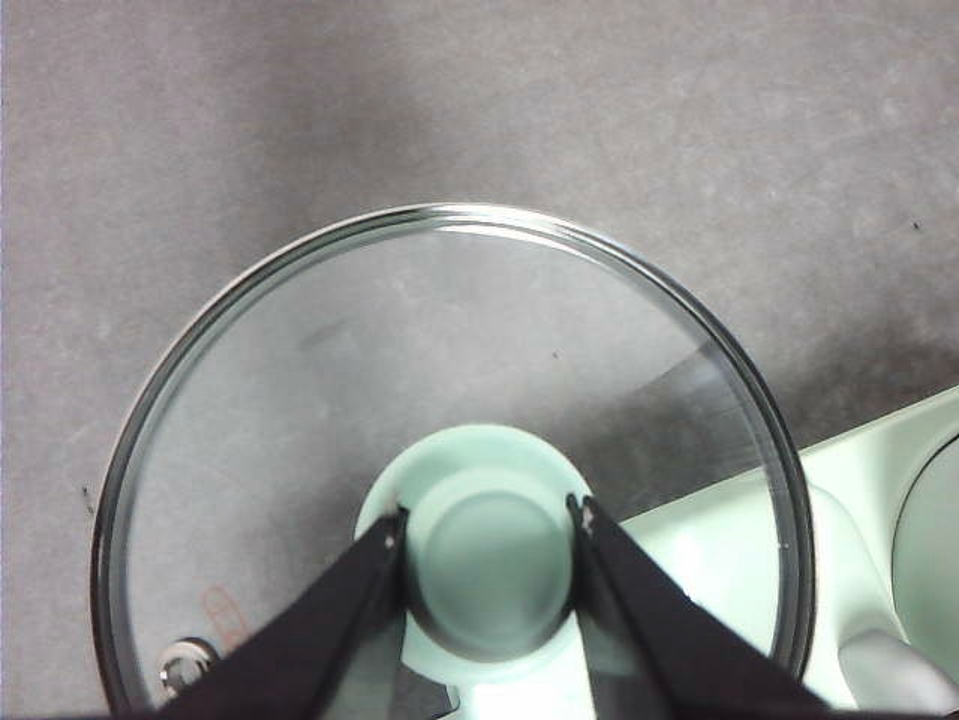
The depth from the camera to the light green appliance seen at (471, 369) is 35 centimetres.
